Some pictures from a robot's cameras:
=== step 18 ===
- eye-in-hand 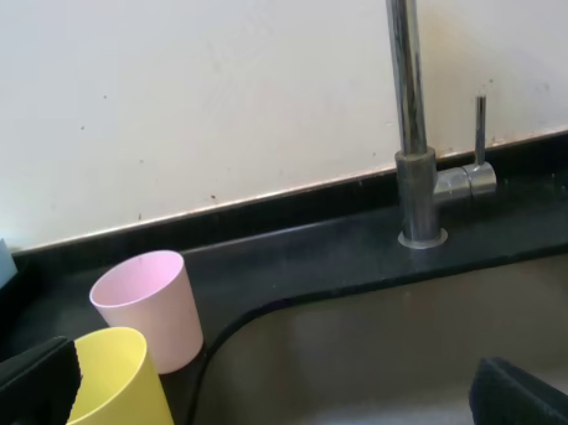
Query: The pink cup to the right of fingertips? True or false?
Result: False
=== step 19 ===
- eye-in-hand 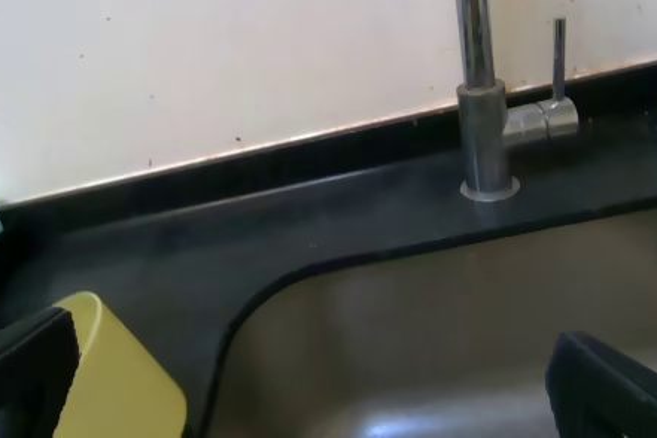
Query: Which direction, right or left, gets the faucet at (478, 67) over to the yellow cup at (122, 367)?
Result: Left
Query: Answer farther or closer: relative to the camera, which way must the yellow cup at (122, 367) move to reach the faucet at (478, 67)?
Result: Farther
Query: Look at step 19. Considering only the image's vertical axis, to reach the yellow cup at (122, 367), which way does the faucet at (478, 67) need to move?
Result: Down
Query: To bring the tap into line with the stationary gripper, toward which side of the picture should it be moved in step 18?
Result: Left
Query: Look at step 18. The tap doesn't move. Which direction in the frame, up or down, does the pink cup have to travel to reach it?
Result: Up
